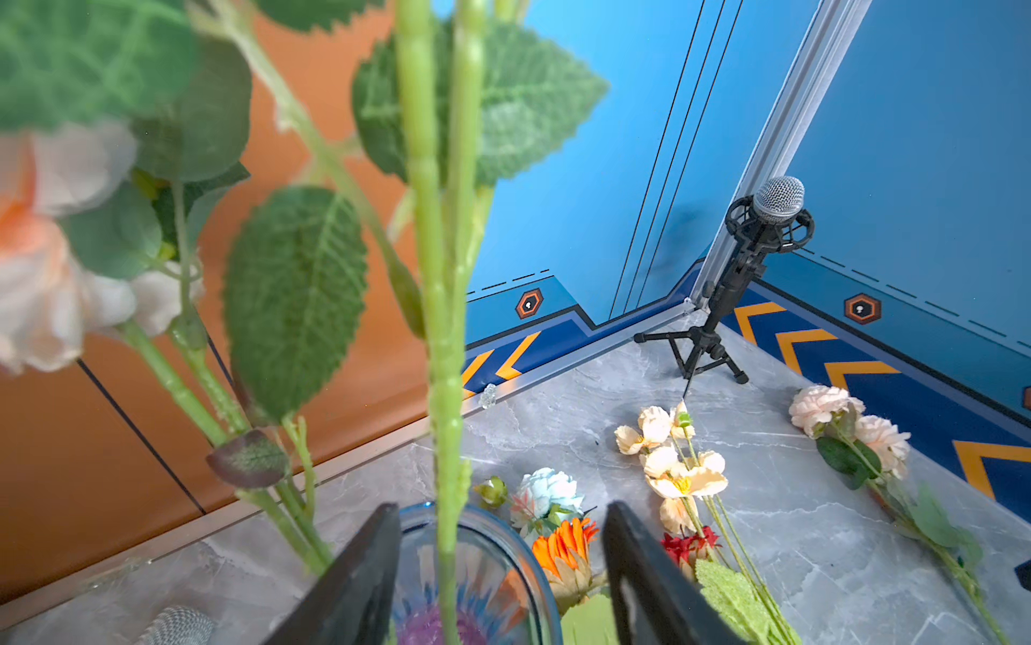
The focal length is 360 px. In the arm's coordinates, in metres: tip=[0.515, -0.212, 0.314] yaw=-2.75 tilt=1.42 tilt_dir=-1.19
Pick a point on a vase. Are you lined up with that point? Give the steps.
Vase: at (506, 601)
Where the gripper would land, going straight down: below the image
Offset right in the image ≈ 0.008 m
Offset up in the image ≈ 0.014 m
Image right, in the arm's axes = (cos(yaw), sin(yaw)) = (cos(-2.75), sin(-2.75)) = (-0.924, -0.382)
Image up, in the arm's axes = (-sin(yaw), cos(yaw)) = (0.382, -0.924)
Move = offset right * image right + offset up * image up = 0.008 * (-0.924, -0.382) + 0.014 * (0.382, -0.924) = (-0.002, -0.016) m
New position = tip + move = (0.515, -0.212) + (-0.002, -0.016) = (0.513, -0.228) m
Length of the move = sqrt((-0.002)^2 + (-0.016)^2) = 0.016 m
Lined up (within 0.02 m)? 0.016 < 0.02, so yes
